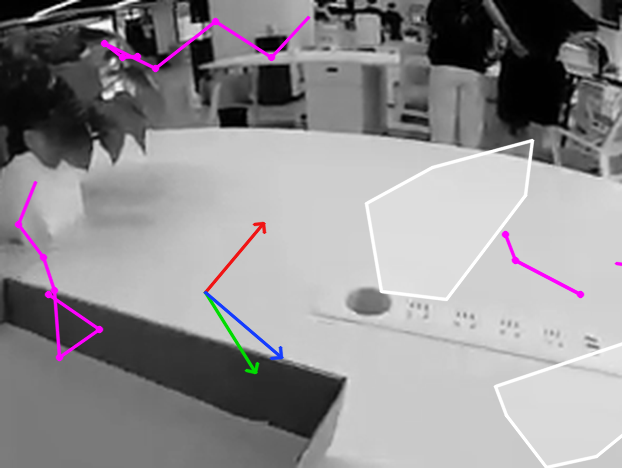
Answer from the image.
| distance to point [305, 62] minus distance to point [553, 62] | 0.74 m |
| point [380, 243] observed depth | 0.49 m |
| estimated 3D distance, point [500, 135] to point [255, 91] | 2.34 m |
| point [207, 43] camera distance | 4.99 m |
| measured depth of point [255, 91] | 4.05 m |
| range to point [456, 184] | 0.67 m |
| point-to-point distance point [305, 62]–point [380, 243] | 2.73 m |
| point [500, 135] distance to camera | 2.57 m |
